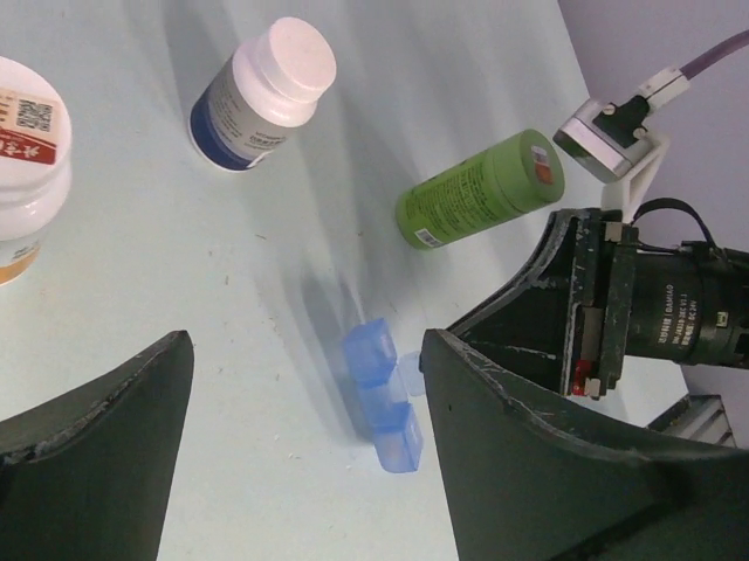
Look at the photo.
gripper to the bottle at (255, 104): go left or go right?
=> left
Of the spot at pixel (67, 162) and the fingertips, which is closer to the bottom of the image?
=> the fingertips
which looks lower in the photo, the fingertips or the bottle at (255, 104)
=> the fingertips
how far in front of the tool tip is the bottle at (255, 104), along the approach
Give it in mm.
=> 144
